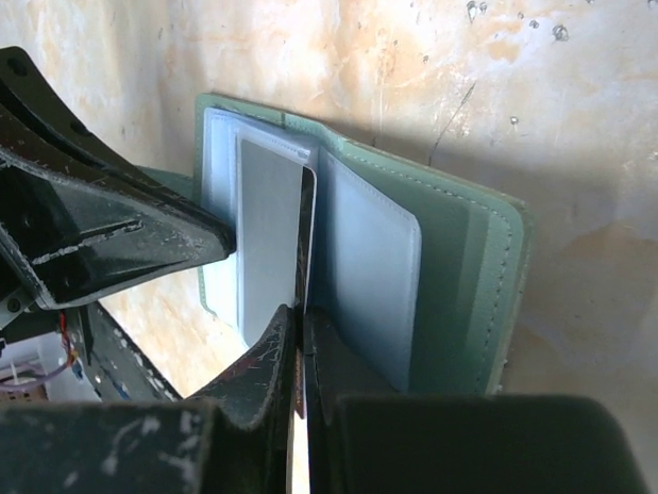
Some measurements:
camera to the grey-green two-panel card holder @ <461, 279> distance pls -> Around 11.0 cm.
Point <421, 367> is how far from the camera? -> Around 12.2 cm.
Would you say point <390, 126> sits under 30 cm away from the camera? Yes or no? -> Yes.
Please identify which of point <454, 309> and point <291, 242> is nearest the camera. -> Point <454, 309>.
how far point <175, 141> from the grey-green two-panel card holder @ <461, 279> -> Around 17.0 cm.
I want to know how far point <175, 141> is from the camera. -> Around 22.7 cm.
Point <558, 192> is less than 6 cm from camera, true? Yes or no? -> No.
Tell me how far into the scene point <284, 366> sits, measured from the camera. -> Around 10.0 cm.
